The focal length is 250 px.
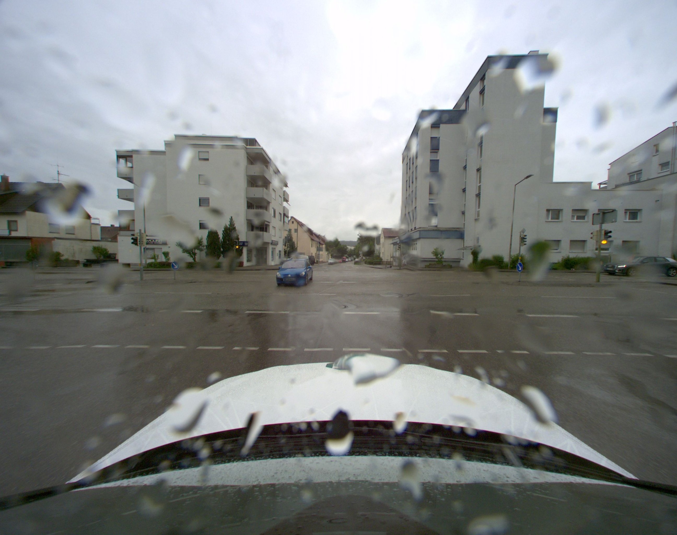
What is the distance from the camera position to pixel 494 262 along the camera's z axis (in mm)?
25245

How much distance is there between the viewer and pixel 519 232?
26895 millimetres

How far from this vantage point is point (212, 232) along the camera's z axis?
28.6 m

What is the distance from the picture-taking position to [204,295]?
11638 millimetres

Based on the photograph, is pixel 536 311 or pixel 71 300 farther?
pixel 71 300

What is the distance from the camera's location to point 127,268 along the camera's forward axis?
26.2m

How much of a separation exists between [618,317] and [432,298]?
17.6 feet

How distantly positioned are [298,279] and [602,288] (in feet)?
53.1

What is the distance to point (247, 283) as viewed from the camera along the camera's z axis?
1594 centimetres

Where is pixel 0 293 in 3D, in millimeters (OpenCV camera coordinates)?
(-16946, 1357, 12532)

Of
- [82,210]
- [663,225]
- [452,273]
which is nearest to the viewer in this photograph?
[452,273]

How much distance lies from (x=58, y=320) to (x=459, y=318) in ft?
37.8

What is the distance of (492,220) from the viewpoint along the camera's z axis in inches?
1063

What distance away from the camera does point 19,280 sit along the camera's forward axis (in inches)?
696

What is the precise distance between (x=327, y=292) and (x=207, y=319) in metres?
5.79

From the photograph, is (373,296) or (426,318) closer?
(426,318)

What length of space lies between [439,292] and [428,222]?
22.4 m

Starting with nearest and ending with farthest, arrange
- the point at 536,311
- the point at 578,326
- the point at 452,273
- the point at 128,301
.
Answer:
the point at 578,326 → the point at 536,311 → the point at 128,301 → the point at 452,273

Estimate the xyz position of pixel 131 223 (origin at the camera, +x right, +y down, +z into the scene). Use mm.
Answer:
(-29743, -5888, 35525)

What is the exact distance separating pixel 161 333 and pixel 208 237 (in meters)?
25.3

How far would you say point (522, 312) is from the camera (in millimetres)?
7988

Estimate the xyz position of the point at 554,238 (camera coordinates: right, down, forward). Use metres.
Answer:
(22.66, -2.94, 27.19)

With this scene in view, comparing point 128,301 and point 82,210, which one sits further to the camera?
point 82,210
